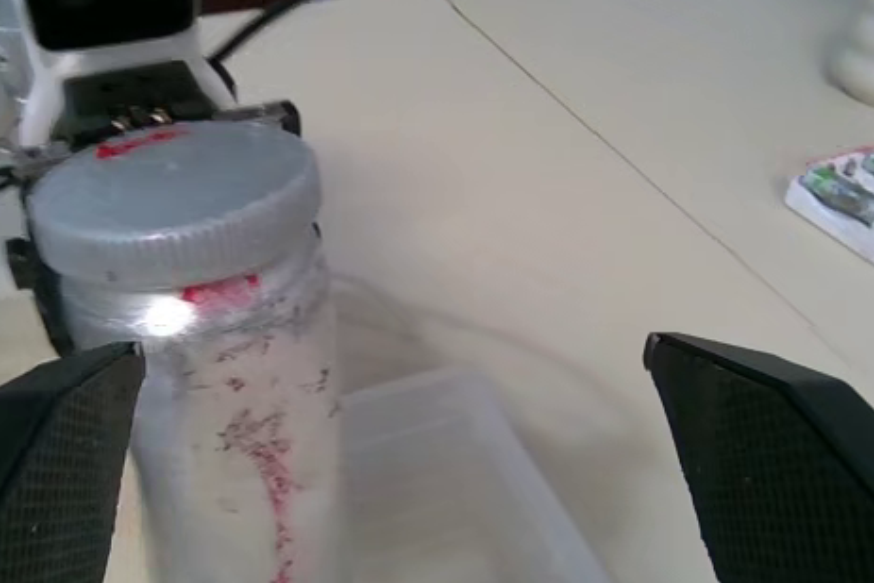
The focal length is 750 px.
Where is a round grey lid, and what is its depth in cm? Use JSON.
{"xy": [187, 202], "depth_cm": 12.3}
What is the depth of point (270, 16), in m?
0.284
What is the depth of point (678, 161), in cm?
49.1
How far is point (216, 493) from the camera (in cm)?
14.6
